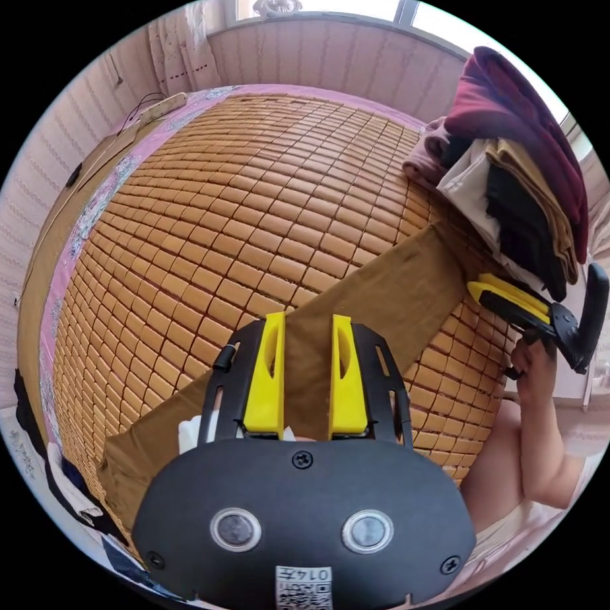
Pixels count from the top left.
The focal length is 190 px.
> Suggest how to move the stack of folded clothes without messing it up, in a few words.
Support it from underneath, keep it level
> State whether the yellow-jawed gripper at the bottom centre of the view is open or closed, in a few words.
It is open
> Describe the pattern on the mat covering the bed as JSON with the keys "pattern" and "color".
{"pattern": "grid of small rectangular tiles", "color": "orange-brown"}
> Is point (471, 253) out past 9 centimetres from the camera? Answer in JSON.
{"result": true}
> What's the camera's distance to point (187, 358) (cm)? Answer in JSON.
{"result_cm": 18}
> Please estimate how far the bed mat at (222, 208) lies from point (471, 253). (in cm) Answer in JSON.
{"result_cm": 37}
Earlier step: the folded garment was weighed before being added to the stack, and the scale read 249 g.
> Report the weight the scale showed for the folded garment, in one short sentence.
The scale showed 249 g.
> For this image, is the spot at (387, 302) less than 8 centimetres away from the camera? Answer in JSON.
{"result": false}
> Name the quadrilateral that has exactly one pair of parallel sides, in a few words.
A trapezoid (or trapezium)
